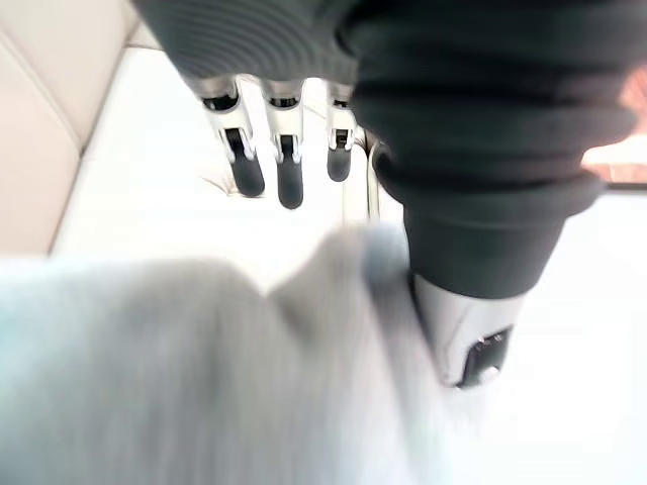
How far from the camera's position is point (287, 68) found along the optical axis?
6.1 centimetres

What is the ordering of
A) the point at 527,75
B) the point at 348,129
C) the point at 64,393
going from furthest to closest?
1. the point at 348,129
2. the point at 64,393
3. the point at 527,75

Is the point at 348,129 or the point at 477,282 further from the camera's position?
the point at 348,129

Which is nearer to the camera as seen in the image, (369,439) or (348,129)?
(369,439)

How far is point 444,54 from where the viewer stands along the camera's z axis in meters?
0.04

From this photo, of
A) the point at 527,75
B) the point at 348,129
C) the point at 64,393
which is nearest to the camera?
the point at 527,75

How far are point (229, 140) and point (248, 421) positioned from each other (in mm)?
125

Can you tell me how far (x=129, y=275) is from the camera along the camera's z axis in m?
0.08

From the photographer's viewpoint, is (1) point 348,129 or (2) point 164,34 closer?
(2) point 164,34

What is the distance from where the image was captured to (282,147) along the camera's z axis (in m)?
0.16

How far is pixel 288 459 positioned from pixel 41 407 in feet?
0.16

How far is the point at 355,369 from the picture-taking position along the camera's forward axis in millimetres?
76

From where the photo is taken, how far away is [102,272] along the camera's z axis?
0.08 metres

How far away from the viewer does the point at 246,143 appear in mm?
152

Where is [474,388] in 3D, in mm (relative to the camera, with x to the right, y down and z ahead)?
(37, 36, 81)

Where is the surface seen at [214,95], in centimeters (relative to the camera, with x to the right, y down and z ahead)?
(-4.3, -5.7, 11.3)

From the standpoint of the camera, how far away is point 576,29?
4.1cm

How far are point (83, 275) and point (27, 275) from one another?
0.77 inches

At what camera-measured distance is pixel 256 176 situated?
17.3 centimetres

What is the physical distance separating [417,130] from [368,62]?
0.042ft

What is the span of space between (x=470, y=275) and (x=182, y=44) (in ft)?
0.25

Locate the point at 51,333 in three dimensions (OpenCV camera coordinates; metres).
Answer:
(-0.067, 0.020, 0.073)

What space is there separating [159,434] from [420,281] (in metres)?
0.06
